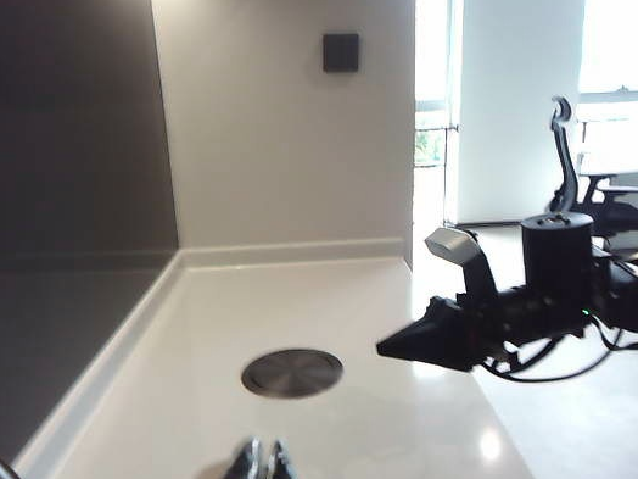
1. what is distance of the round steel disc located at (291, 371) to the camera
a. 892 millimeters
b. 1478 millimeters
a.
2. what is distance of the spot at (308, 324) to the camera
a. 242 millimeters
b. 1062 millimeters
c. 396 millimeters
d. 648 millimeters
b.
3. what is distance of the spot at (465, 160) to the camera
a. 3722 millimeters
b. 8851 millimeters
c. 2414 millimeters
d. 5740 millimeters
a.
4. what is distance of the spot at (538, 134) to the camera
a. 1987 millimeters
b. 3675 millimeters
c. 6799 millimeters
b.
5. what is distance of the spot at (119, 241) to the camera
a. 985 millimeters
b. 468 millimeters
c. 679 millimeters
a.
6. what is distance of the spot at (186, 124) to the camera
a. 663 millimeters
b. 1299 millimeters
b.
